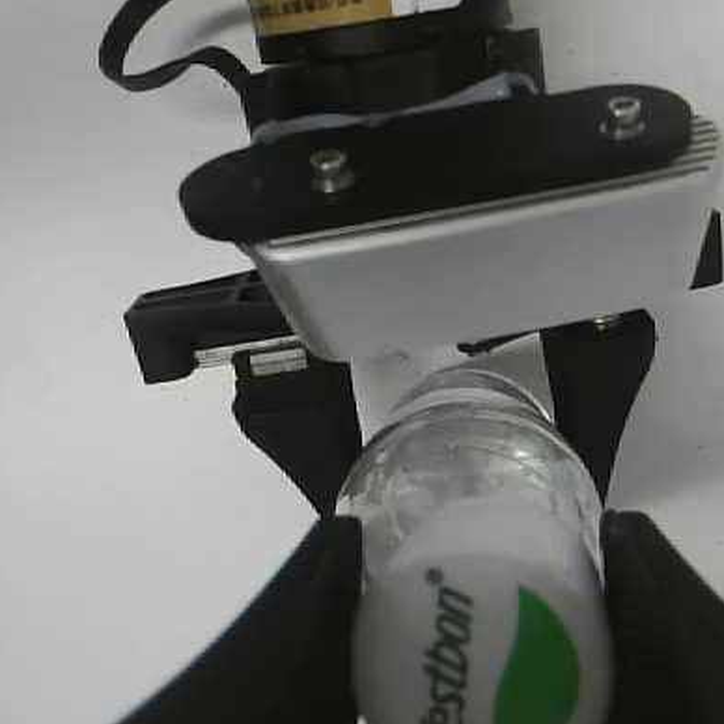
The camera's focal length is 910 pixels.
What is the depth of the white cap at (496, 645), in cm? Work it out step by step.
Actual span ≈ 2.9 cm
Edges: (355, 645), (609, 645)
Span in the image = 609 - 355 = 254 px
Distance = focal length · actual span / span in the image = 910 · 2.9 / 254 = 10.4 cm
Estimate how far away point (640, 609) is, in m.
0.09
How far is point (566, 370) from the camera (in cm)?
21.9
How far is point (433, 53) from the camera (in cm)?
17.9
